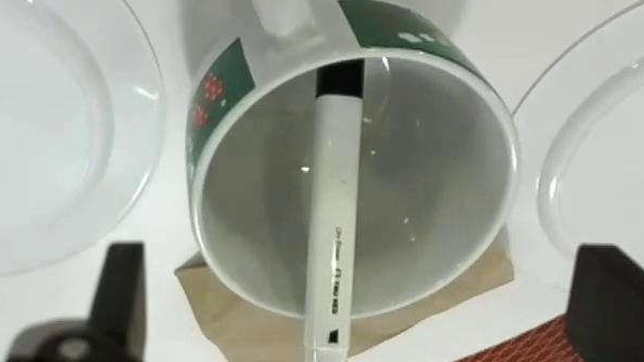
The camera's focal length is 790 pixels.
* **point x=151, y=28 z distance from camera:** 32.2 centimetres
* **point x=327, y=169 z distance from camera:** 29.2 centimetres
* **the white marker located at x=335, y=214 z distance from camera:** 29.0 centimetres
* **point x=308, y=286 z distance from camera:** 29.8 centimetres
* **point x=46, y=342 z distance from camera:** 11.1 centimetres
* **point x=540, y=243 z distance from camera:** 44.3 centimetres
